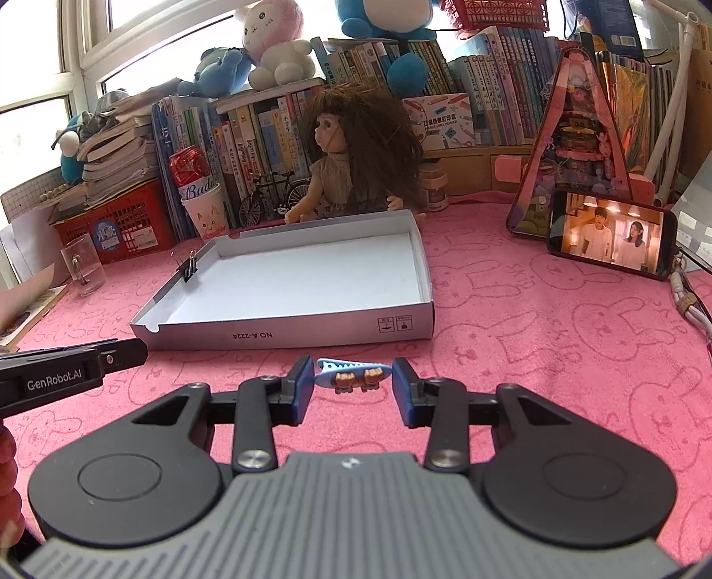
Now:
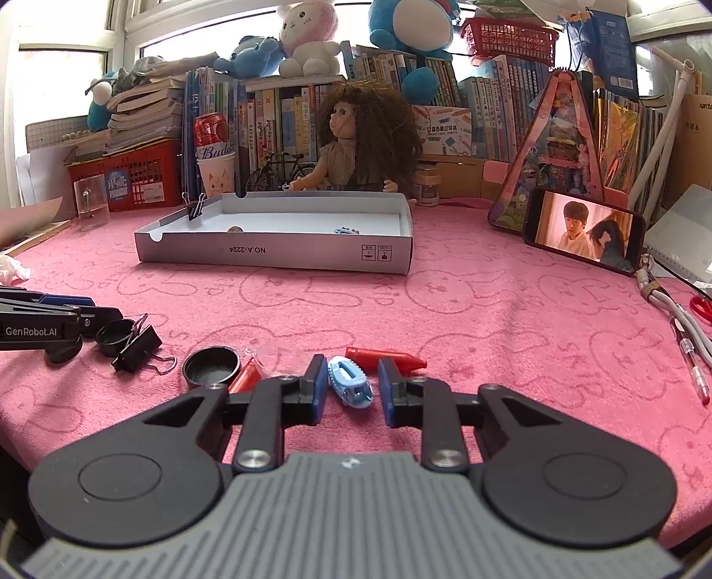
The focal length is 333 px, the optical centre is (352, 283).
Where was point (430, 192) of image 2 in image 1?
[438, 195]
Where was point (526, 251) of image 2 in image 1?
[554, 268]
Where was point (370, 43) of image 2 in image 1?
[344, 35]
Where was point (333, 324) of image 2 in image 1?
[362, 432]
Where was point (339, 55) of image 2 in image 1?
[312, 53]
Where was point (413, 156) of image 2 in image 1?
[413, 159]
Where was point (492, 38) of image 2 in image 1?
[478, 9]
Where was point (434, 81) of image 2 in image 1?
[422, 67]
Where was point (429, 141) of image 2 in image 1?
[428, 136]
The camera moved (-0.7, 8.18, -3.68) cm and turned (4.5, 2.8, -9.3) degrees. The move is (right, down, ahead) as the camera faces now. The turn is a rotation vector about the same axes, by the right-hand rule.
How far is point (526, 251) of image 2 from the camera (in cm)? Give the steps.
In image 1: (554, 268)
Lens distortion: too large to triangulate
Depth ≈ 36.6 cm
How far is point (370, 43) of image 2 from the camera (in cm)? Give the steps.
In image 1: (344, 35)
Lens distortion: too large to triangulate
Depth ≈ 55.3 cm
